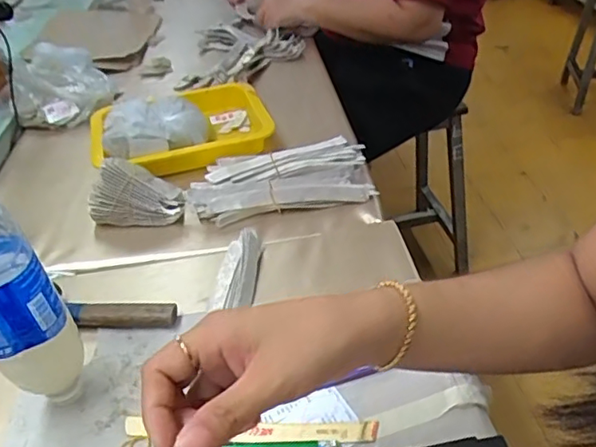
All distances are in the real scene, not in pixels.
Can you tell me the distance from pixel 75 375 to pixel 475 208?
57.65 inches

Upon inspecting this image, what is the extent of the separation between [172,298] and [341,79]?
0.675 meters

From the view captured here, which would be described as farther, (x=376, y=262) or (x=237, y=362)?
(x=376, y=262)

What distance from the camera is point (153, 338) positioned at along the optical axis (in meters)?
0.543

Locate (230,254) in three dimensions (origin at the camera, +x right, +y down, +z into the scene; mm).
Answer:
(-72, 33, 610)

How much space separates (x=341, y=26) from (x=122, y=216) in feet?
2.135

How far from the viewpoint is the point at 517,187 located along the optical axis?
184.0cm

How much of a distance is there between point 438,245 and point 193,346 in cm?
139.0

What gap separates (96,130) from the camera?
0.832 meters

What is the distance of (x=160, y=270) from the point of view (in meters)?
0.634

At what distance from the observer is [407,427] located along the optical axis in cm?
44.7

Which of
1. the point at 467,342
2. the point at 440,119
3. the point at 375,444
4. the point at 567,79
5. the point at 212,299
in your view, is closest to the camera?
the point at 467,342

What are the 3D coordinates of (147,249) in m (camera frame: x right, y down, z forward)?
(-0.181, 0.031, 0.678)

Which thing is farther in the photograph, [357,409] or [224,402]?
[357,409]

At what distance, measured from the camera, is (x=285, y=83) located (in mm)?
1035

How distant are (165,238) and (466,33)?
2.780 feet

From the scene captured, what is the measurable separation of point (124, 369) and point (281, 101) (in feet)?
1.965

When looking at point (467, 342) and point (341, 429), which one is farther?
point (341, 429)

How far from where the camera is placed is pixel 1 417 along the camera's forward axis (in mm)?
487

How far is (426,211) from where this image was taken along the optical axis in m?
1.705

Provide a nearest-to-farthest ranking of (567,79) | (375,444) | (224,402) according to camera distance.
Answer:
(224,402), (375,444), (567,79)

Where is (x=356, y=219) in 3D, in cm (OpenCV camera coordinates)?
(7.0, -0.5, 67.5)

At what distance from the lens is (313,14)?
113.3 cm
